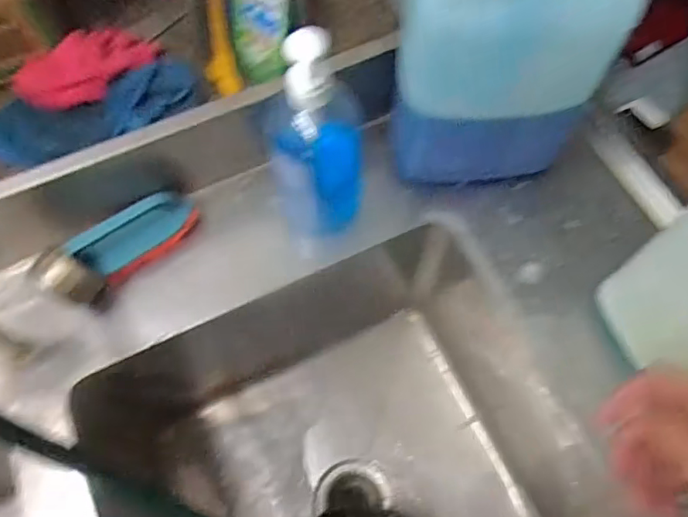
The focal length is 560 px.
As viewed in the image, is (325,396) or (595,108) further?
(325,396)

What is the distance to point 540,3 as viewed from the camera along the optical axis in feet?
1.55

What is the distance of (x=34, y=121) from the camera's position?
0.65m

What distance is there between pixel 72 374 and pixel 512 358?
0.49m

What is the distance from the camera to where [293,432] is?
2.760 feet

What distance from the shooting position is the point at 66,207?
0.66 meters

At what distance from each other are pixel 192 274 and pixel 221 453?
13.37 inches

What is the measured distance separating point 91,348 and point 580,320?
51.6 centimetres

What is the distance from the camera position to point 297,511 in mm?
797

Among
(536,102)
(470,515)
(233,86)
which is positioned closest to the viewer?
(536,102)

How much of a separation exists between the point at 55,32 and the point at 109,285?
0.33 meters

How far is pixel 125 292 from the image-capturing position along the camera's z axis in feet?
2.00

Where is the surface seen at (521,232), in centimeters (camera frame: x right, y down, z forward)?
(21.1, -3.1, 66.5)

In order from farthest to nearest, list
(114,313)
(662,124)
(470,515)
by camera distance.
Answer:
(662,124), (470,515), (114,313)

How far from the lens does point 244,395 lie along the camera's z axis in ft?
2.87

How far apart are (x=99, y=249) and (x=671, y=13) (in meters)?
2.08

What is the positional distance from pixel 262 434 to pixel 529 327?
0.44 meters

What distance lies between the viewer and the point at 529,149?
62.3 centimetres

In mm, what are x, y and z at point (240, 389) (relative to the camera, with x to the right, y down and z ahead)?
(-165, 210, 896)

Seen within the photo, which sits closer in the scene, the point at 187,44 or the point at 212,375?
the point at 187,44

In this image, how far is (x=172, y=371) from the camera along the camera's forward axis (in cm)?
84.6

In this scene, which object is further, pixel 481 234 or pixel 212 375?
pixel 212 375

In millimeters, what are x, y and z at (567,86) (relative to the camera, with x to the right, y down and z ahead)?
(209, -161, 524)
